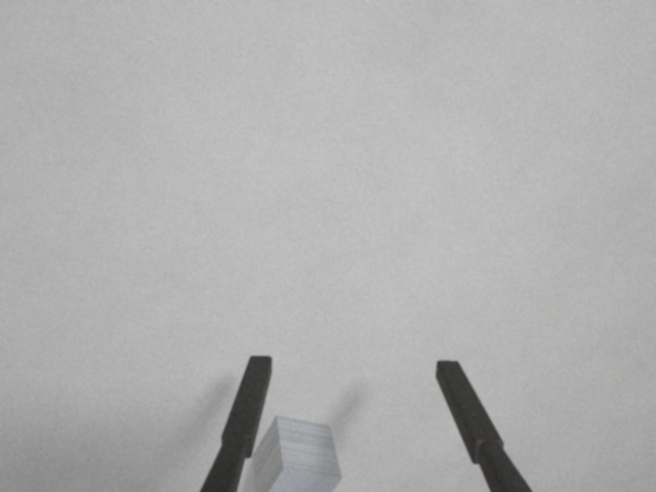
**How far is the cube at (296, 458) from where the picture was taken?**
8.4 inches

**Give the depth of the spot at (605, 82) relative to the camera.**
7.1 inches

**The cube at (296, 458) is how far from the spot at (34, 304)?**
5.0 inches

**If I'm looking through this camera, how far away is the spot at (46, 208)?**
6.4 inches

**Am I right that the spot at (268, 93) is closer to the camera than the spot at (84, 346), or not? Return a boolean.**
true

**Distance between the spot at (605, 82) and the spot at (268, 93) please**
5.0 inches

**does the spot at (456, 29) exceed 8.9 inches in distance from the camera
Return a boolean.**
false

